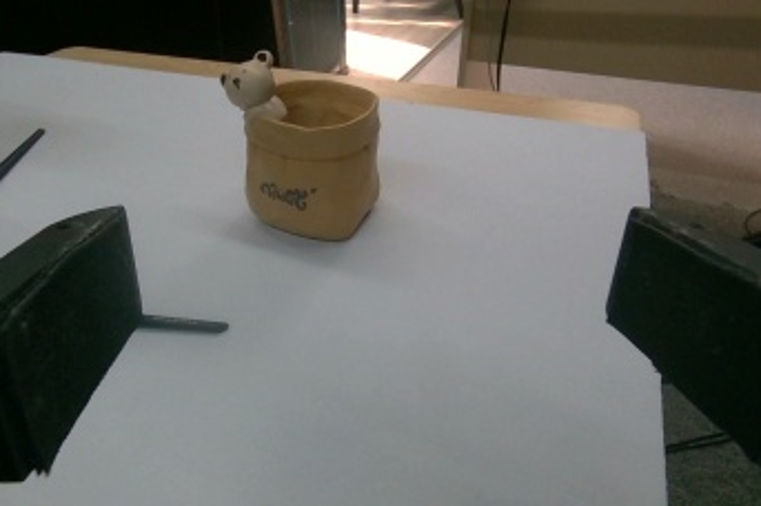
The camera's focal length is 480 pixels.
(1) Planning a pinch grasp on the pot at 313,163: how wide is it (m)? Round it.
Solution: 0.07 metres
